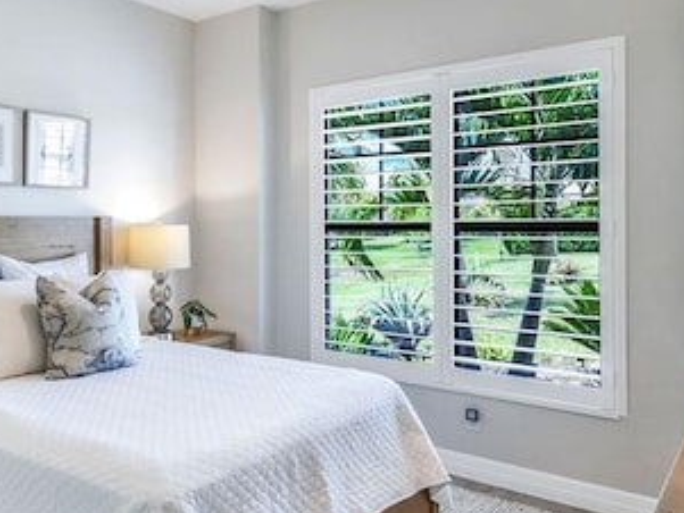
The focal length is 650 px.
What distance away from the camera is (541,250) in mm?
3442

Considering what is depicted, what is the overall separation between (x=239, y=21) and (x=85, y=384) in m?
2.75

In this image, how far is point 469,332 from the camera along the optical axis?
12.0ft

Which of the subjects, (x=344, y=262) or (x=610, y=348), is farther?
(x=344, y=262)

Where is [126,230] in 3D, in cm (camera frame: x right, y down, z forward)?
(-137, -16, 389)

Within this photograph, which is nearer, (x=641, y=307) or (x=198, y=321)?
(x=641, y=307)

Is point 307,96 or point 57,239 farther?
point 307,96

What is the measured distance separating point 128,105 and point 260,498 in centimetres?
290

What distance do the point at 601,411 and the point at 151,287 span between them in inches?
102

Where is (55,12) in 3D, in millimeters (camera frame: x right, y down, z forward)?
(-1638, -1396, 3419)

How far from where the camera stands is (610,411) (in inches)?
132

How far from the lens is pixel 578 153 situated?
3.36 meters

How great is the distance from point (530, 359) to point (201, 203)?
7.53 ft

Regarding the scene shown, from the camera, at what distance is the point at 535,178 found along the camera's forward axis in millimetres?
3441

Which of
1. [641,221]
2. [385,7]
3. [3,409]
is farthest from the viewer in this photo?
[385,7]

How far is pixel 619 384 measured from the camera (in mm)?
3313

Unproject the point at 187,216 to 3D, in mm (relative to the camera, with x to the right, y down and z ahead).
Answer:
(-1091, -279, 4372)

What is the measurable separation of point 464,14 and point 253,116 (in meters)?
1.40

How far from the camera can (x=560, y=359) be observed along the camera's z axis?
343cm

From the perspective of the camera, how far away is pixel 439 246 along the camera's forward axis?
369 centimetres

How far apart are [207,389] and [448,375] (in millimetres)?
1714

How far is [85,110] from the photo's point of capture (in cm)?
363

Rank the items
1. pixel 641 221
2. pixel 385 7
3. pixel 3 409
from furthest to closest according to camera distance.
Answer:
pixel 385 7 > pixel 641 221 > pixel 3 409
